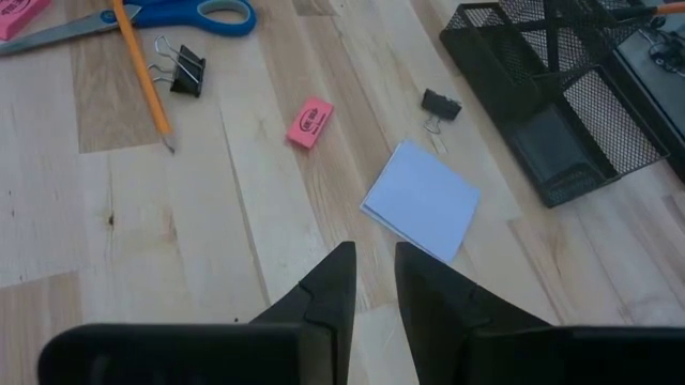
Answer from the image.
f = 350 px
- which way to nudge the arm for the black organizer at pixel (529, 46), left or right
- Right.
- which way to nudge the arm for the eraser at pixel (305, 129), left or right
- Left.
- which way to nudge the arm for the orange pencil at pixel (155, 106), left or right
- Left.
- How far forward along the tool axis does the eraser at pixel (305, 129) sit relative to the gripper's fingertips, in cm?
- Roughly 16.5 centimetres.
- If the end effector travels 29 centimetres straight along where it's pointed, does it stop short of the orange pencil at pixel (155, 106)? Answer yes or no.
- No.
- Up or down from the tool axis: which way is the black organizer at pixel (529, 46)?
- Up.
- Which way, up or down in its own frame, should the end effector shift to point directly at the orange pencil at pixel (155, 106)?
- Up.
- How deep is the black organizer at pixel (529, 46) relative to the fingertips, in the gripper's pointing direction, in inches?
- Roughly 10.5 inches.
